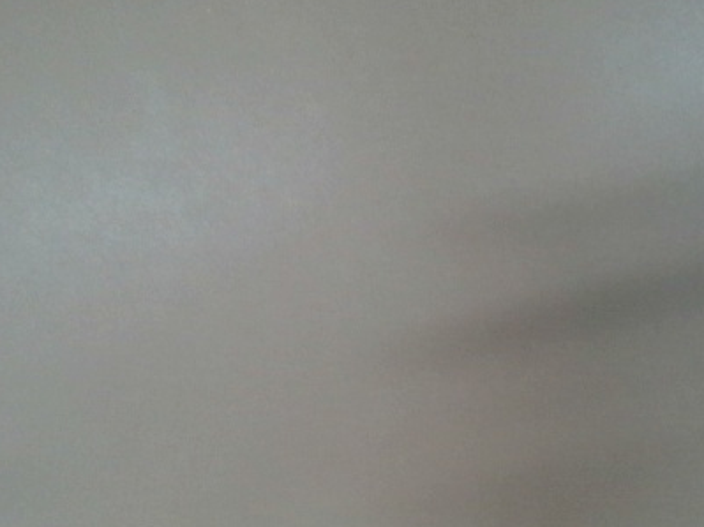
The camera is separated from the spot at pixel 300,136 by 562 millimetres.
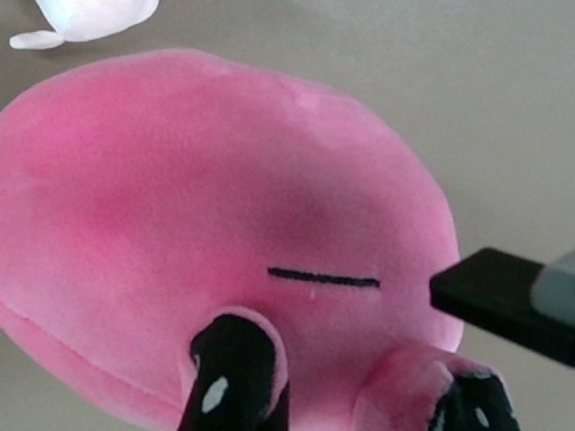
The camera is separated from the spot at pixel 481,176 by 589 millimetres.
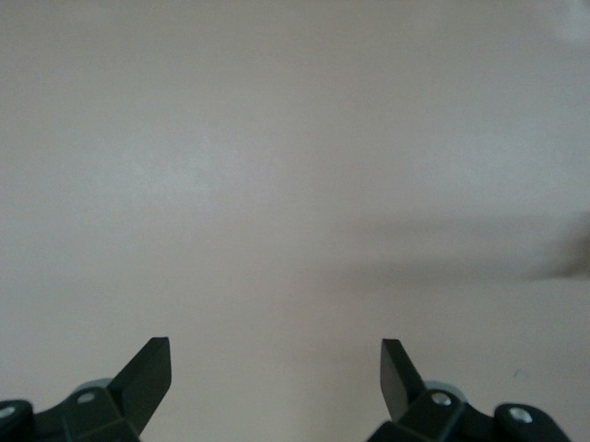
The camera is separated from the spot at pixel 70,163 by 612 millimetres.
